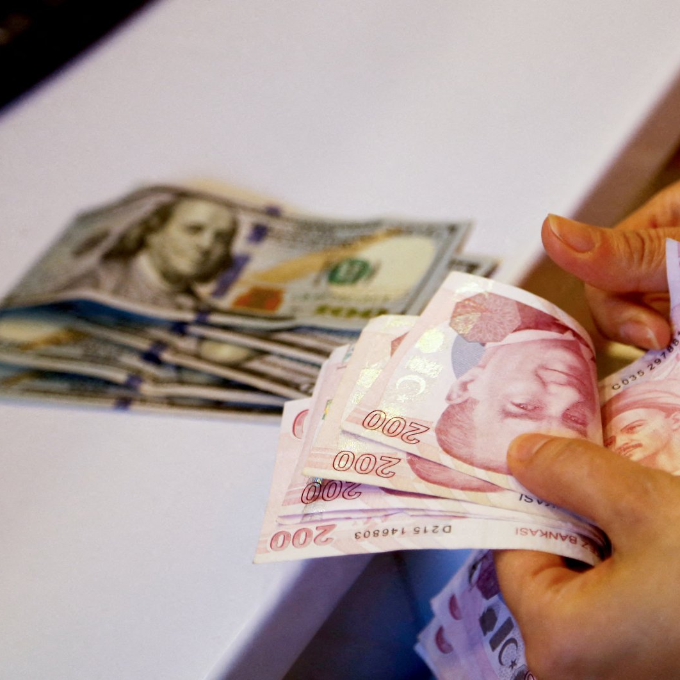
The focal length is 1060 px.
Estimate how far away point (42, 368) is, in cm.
42.0
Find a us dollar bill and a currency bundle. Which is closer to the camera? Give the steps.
Us dollar bill: pixel (239, 264), depth ≈ 45.5 cm
Currency bundle: pixel (660, 411), depth ≈ 36.1 cm
Comparison: 36.1 < 45.5
Answer: currency bundle
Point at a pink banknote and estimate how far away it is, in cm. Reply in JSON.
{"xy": [388, 464], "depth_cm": 33.1}
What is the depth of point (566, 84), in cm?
49.7
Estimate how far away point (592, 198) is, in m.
0.436
